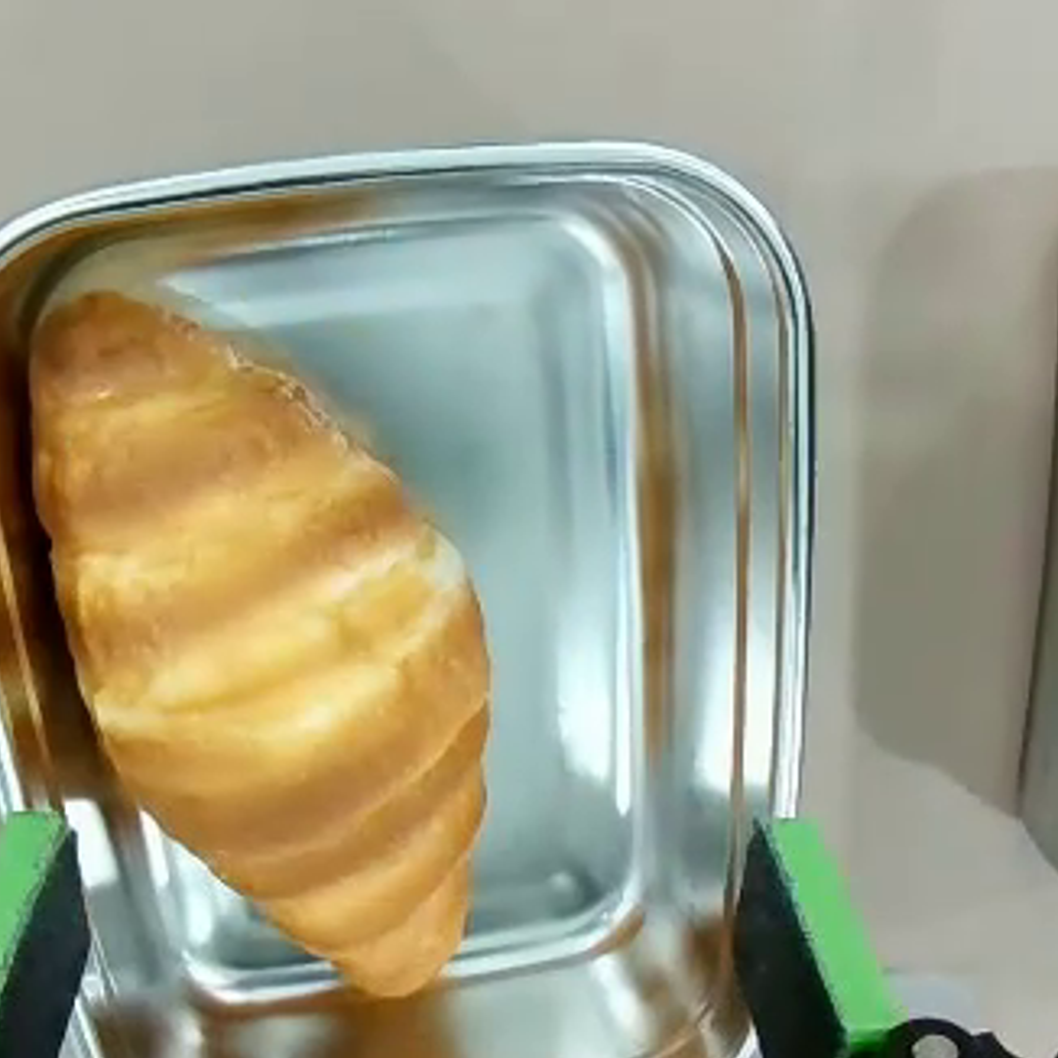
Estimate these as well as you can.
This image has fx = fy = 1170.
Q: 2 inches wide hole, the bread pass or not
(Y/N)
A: N.
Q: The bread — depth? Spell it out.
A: Seven inches.
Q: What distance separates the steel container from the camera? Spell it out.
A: Seven inches.
